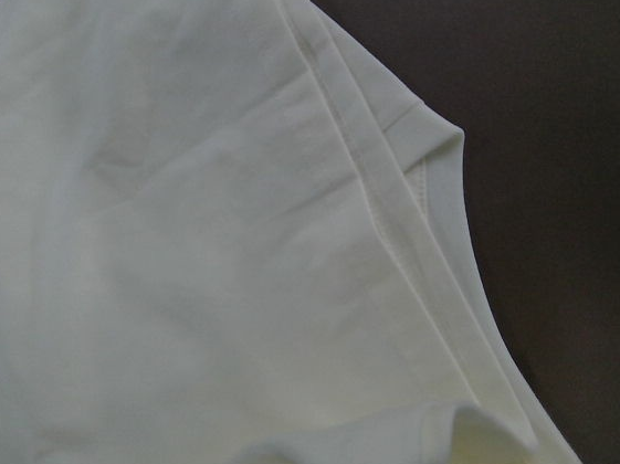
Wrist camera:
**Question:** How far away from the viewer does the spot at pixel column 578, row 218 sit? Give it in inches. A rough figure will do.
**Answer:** Around 9 in.

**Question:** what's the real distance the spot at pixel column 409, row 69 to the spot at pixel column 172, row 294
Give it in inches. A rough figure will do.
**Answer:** Around 6 in.

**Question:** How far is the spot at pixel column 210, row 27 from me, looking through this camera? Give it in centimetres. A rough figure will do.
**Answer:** Around 24 cm.

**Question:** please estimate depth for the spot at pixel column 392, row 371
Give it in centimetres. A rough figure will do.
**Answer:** Around 23 cm.

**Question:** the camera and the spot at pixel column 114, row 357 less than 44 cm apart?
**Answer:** Yes.

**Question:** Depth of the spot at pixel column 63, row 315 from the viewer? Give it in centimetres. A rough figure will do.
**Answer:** Around 27 cm.

